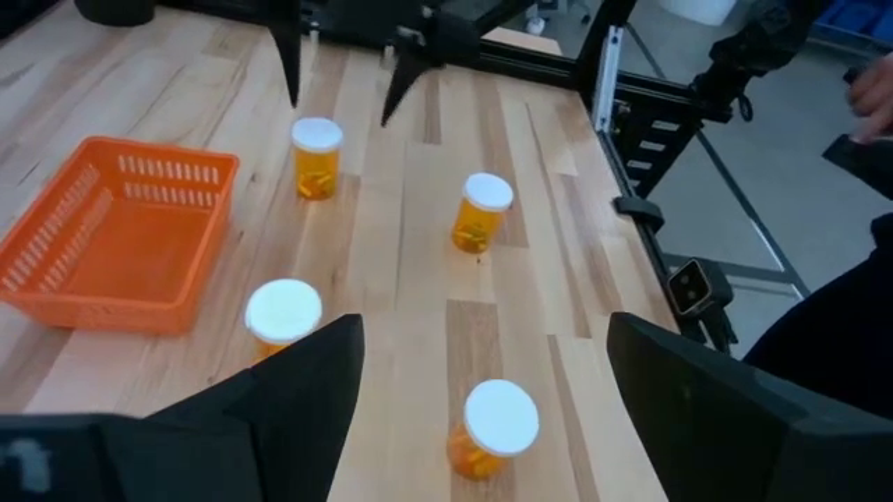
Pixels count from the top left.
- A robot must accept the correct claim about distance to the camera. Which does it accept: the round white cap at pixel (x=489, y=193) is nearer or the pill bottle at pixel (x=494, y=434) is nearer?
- the pill bottle is nearer
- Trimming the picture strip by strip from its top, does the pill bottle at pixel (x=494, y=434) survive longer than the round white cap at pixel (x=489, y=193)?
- yes
